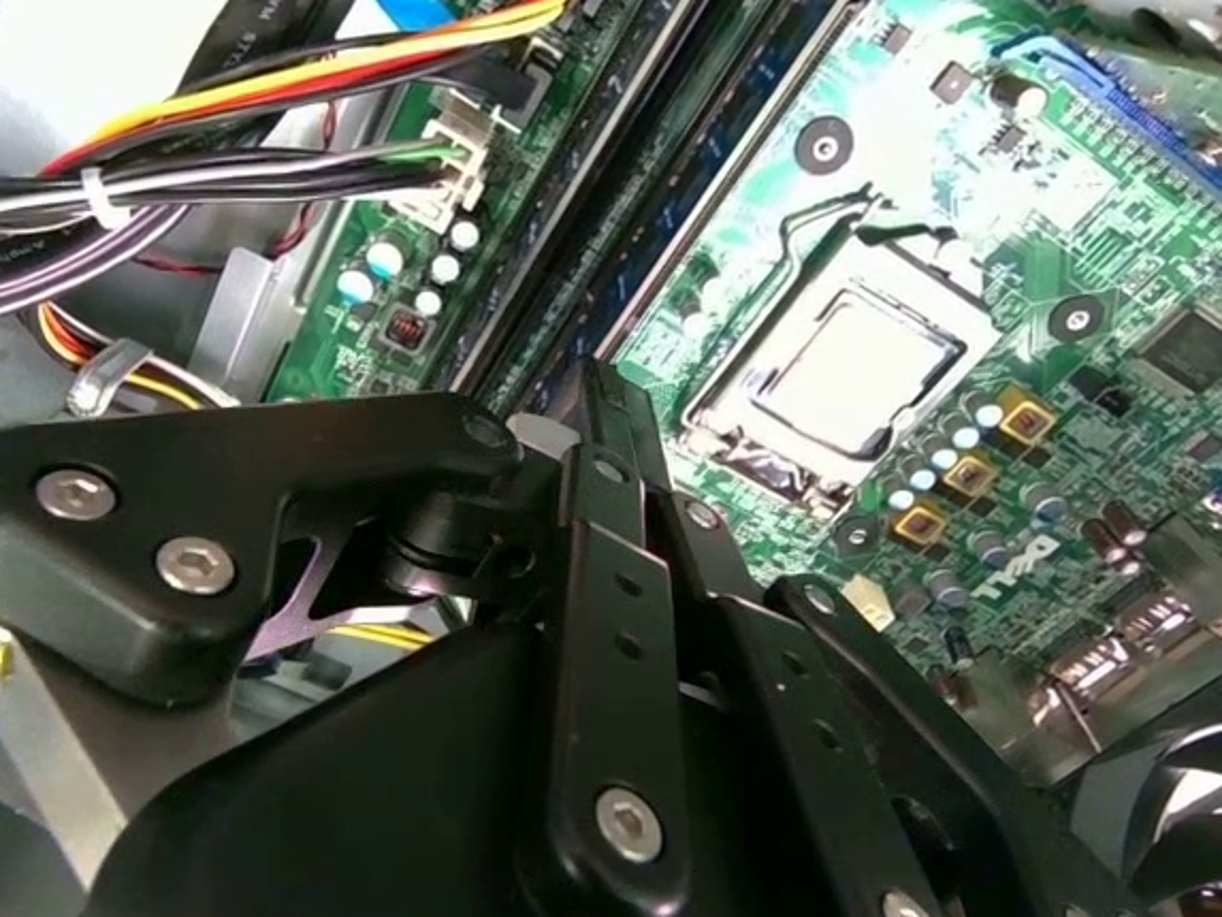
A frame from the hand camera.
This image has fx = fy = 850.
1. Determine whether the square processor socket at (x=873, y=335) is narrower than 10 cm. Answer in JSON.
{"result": true}
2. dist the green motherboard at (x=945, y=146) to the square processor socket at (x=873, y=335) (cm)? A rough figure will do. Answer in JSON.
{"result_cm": 4}
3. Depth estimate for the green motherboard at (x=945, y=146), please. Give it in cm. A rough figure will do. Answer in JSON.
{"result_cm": 17}
